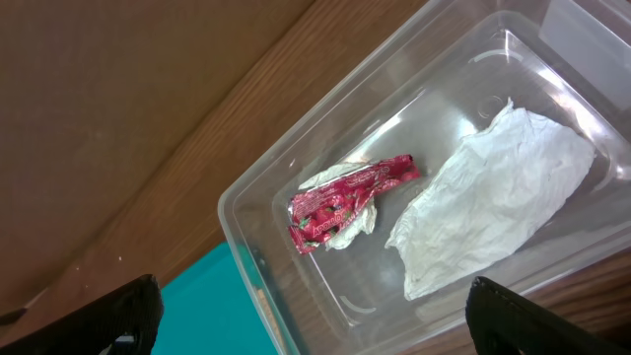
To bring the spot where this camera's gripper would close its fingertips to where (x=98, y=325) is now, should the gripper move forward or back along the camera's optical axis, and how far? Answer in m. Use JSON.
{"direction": "back", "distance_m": 0.027}

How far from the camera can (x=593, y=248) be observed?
0.774 ft

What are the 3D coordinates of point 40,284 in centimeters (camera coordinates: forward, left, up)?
(71.5, 61.4, -24.5)

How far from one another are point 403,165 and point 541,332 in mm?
237

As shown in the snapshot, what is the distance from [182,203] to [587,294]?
0.49m

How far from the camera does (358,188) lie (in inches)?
12.08

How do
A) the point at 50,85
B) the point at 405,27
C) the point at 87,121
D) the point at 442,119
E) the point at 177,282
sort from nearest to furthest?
the point at 405,27
the point at 442,119
the point at 50,85
the point at 87,121
the point at 177,282

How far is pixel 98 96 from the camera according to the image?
367 mm

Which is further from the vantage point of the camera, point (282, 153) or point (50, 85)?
point (50, 85)

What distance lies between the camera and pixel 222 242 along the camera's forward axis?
17.85 inches

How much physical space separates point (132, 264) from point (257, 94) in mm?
388

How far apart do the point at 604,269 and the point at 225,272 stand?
403mm

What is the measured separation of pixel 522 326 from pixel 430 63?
0.29 m

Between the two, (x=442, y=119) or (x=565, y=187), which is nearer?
(x=565, y=187)

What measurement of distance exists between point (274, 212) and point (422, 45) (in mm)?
252

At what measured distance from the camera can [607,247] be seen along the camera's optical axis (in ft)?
0.74

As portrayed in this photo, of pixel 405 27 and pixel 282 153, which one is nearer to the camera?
pixel 405 27

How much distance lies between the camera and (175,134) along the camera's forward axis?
0.49 m

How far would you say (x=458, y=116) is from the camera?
0.30 meters

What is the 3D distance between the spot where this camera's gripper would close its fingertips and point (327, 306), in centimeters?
28.7

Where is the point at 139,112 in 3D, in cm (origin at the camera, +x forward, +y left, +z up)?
(41.9, 22.8, 8.3)

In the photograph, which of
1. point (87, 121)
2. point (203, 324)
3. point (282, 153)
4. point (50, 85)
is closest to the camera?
point (282, 153)

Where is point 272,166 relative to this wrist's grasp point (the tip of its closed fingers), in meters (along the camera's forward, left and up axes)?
(0.202, 0.037, 0.044)

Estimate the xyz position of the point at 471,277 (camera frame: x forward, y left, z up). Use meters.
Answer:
(0.270, -0.135, -0.086)

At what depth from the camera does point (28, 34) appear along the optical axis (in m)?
0.28

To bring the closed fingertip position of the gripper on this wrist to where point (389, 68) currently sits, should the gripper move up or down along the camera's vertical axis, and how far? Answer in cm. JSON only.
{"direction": "up", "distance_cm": 12.7}

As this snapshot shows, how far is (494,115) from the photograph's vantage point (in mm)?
283
